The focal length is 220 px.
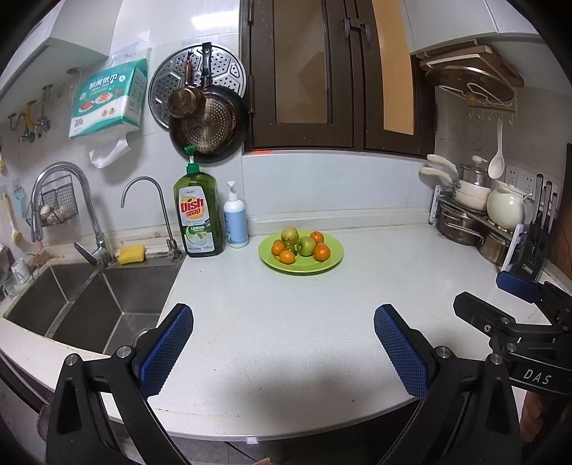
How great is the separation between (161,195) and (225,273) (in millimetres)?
275

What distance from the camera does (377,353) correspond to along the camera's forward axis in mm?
297

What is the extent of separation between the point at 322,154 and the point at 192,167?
1.226ft

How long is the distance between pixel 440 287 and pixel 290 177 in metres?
0.517

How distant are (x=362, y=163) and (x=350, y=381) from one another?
0.618m

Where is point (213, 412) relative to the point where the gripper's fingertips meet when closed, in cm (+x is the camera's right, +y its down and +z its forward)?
(-9.2, 19.1, 8.6)

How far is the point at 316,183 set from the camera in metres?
0.659

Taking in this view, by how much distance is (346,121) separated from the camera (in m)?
0.638

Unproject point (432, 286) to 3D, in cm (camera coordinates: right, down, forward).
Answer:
(35.6, 10.3, 43.0)

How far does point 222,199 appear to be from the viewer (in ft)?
2.106

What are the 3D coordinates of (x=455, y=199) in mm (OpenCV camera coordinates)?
(628, -160, 609)

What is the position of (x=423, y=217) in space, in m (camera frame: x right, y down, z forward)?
(0.564, -0.103, 0.753)

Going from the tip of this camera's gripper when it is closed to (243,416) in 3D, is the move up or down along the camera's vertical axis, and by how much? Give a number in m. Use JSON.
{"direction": "down", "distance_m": 0.190}

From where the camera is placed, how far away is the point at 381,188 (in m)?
0.693

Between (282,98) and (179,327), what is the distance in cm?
71.7

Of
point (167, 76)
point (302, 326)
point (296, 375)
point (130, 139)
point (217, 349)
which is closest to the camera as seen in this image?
point (296, 375)

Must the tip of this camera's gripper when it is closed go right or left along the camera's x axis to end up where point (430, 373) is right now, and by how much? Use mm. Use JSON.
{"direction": "right", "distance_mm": 54}

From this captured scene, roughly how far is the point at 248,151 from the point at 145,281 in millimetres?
522

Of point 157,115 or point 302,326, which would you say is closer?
point 302,326

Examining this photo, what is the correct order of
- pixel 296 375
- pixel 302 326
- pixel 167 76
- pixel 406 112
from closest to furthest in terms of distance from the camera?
pixel 296 375
pixel 302 326
pixel 167 76
pixel 406 112

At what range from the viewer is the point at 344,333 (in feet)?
1.125

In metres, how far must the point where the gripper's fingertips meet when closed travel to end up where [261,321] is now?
0.271

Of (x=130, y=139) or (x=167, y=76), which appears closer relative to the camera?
(x=167, y=76)

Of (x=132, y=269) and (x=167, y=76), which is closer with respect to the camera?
(x=167, y=76)

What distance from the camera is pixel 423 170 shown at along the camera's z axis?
2.129 feet

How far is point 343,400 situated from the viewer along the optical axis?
0.765ft

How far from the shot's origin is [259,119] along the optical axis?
607 millimetres
